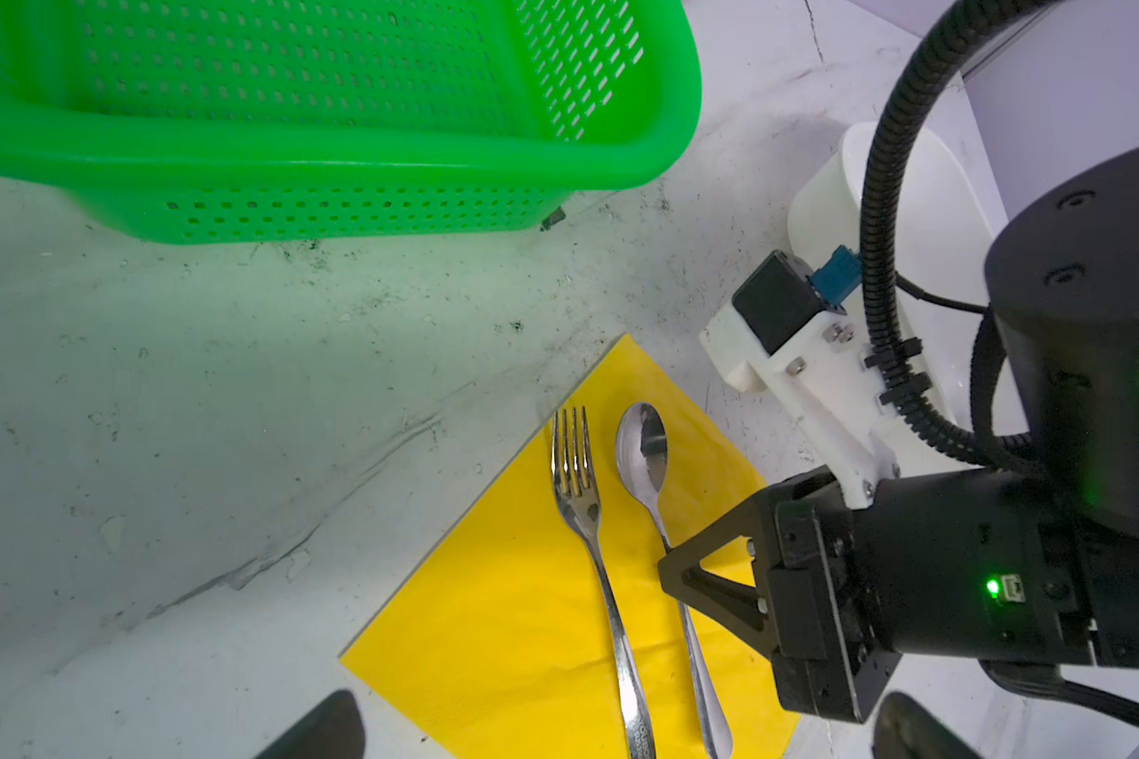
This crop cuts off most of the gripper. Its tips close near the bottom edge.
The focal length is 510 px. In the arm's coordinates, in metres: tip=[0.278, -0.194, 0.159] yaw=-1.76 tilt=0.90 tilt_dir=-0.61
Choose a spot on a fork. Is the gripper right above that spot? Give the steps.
Fork: at (574, 478)
Spot straight below the gripper: (465, 671)
Gap right in the picture ≈ 0.044 m
Gap up in the picture ≈ 0.081 m
Picture right, in the arm's axes = (cos(yaw), sin(yaw)) = (cos(-1.76), sin(-1.76)) = (-0.188, -0.982)
Picture up, in the arm's axes = (-sin(yaw), cos(yaw)) = (0.982, -0.188)
Move = gap right × picture right + gap up × picture up = 0.044 × (-0.188, -0.982) + 0.081 × (0.982, -0.188) = (0.071, -0.058) m
Target = tip + move = (0.278, -0.194) + (0.071, -0.058) = (0.349, -0.252) m
Distance to move = √(0.071² + (-0.058)²) = 0.092 m
Lined up (within 0.02 m)? 0.092 ≥ 0.02, so no
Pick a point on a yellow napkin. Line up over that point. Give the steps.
Yellow napkin: at (483, 651)
Spot straight below the gripper: (465, 671)
Gap right in the picture ≈ 0.007 m
Gap up in the picture ≈ 0.007 m
Picture right, in the arm's axes = (cos(yaw), sin(yaw)) = (cos(-1.76), sin(-1.76)) = (-0.188, -0.982)
Picture up, in the arm's axes = (-sin(yaw), cos(yaw)) = (0.982, -0.188)
Move = gap right × picture right + gap up × picture up = 0.007 × (-0.188, -0.982) + 0.007 × (0.982, -0.188) = (0.006, -0.008) m
Target = tip + move = (0.278, -0.194) + (0.006, -0.008) = (0.284, -0.202) m
Distance to move = √(0.006² + (-0.008)²) = 0.010 m
Lined up to begin with (within 0.02 m)? 0.010 < 0.02, so yes
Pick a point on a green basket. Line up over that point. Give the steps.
Green basket: at (397, 149)
Spot straight below the gripper: (465, 671)
Gap right in the picture ≈ -0.052 m
Gap up in the picture ≈ 0.140 m
Picture right, in the arm's axes = (cos(yaw), sin(yaw)) = (cos(-1.76), sin(-1.76)) = (-0.188, -0.982)
Picture up, in the arm's axes = (-sin(yaw), cos(yaw)) = (0.982, -0.188)
Move = gap right × picture right + gap up × picture up = -0.052 × (-0.188, -0.982) + 0.140 × (0.982, -0.188) = (0.147, 0.025) m
Target = tip + move = (0.278, -0.194) + (0.147, 0.025) = (0.425, -0.169) m
Distance to move = √(0.147² + 0.025²) = 0.149 m
Lined up to begin with (within 0.02 m)? 0.149 ≥ 0.02, so no
